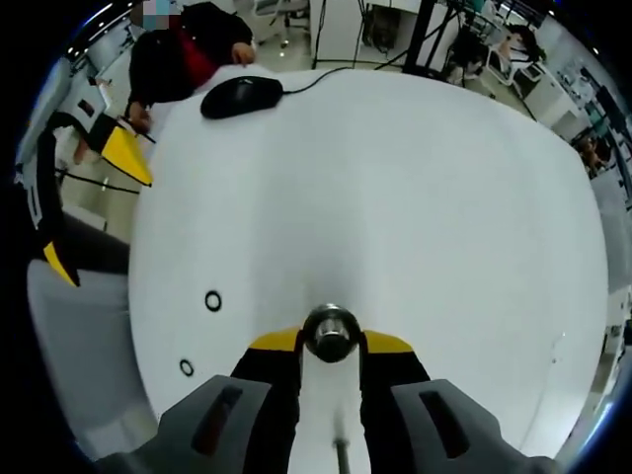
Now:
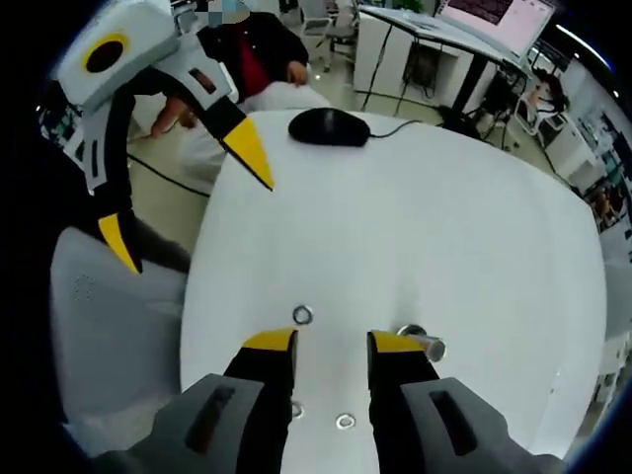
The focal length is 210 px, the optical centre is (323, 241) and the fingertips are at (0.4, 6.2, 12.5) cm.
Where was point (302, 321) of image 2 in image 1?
[215, 307]
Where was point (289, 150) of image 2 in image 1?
[203, 131]
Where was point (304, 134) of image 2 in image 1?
[214, 110]
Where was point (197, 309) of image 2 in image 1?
[146, 309]
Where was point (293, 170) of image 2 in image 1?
[208, 151]
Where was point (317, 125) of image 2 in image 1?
[228, 97]
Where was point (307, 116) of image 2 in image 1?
[218, 90]
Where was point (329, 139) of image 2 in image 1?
[240, 108]
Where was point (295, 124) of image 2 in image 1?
[206, 102]
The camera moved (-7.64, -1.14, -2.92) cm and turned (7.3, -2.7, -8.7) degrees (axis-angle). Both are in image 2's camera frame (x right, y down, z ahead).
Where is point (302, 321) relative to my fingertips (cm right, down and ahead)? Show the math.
Same point in image 1: (215, 307)
Lens distortion: too large to triangulate
Estimated depth ≈ 18.7 cm
Right of the camera ≈ -2.0 cm
Down from the camera ≈ 7.5 cm
Offset = (right, down, depth) − fingertips = (-2.0, 7.5, 18.7) − (0.4, 6.2, 12.5) = (-2.4, 1.3, 6.2) cm
Would the fingertips close on that exact spot? no
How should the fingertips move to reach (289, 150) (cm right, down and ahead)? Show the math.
Same point in image 1: (203, 131)
Lens distortion: too large to triangulate
Estimated depth ≈ 26.0 cm
Right of the camera ≈ -4.5 cm
Down from the camera ≈ -12.3 cm
Offset = (right, down, depth) − fingertips = (-4.5, -12.3, 26.0) − (0.4, 6.2, 12.5) = (-4.9, -18.5, 13.5) cm
Would the fingertips close on that exact spot? no
